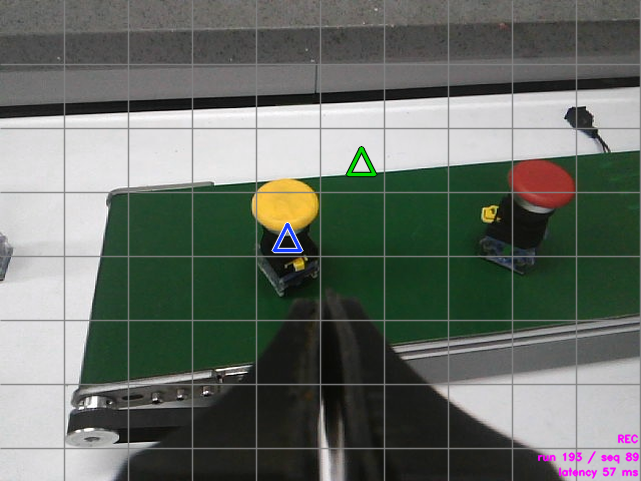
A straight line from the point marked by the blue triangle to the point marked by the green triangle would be 23.7 cm long.
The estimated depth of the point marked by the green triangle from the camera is 50.3 cm.
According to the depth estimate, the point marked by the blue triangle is 28.5 cm from the camera.
